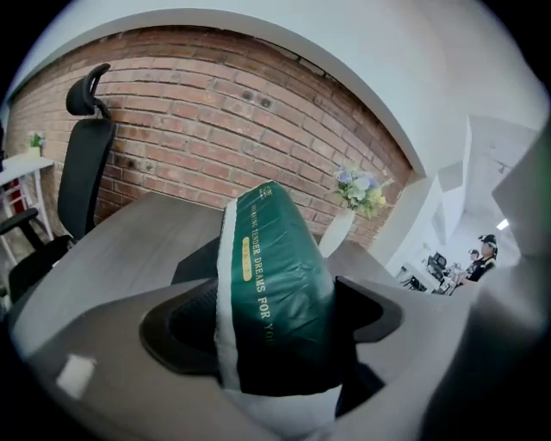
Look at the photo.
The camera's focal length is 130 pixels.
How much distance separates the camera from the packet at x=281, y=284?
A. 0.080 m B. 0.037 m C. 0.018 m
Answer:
A. 0.080 m
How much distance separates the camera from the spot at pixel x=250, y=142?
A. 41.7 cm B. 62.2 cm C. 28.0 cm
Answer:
A. 41.7 cm
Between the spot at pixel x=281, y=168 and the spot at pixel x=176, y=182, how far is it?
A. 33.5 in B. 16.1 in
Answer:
B. 16.1 in
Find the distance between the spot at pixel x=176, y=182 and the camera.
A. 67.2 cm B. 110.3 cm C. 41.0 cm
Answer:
C. 41.0 cm
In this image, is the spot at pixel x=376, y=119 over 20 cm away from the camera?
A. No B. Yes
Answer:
B. Yes
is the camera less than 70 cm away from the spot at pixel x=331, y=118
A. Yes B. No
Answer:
A. Yes
